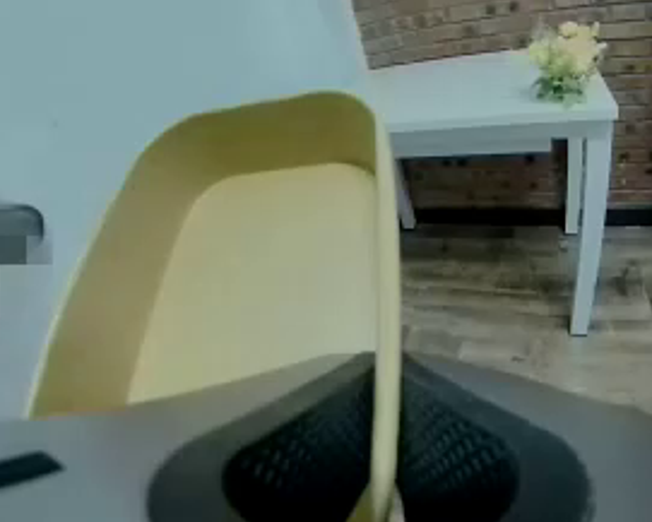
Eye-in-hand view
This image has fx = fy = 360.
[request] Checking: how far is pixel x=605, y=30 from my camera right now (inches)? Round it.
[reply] 31 in
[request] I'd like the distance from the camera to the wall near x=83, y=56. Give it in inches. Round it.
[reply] 27 in
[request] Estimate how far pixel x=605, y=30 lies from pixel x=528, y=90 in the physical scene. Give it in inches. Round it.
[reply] 21 in
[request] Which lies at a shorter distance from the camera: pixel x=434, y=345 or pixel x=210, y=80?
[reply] pixel x=210, y=80
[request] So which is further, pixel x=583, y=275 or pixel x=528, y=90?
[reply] pixel x=583, y=275
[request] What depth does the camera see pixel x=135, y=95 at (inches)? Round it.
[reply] 32 in
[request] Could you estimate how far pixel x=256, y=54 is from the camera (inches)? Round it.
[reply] 41 in
